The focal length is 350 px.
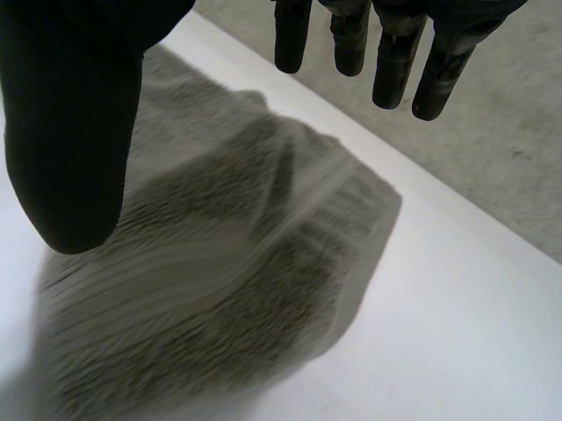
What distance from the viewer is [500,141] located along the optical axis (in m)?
0.573

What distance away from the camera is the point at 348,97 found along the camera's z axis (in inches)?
25.78

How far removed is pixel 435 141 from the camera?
61.5 cm

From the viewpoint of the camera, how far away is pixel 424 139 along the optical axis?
2.042ft

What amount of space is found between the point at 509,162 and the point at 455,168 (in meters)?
0.083

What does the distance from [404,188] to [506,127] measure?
20.6 cm

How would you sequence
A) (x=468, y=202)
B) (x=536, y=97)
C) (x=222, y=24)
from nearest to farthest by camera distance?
(x=536, y=97) → (x=468, y=202) → (x=222, y=24)

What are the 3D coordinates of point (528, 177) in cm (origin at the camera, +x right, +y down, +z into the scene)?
(41.9, -5.0, 57.4)

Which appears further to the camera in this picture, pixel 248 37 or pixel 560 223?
pixel 248 37

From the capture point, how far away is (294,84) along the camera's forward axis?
0.659 meters

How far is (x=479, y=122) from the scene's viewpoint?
1.891 ft

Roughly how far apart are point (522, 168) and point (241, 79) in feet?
1.612

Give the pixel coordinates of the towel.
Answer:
(219, 289)

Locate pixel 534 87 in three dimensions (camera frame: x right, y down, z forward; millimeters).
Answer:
(396, -186, 529)

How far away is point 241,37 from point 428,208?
496 mm

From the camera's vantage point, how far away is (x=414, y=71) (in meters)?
0.590

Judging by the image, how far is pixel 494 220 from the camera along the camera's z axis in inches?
23.80
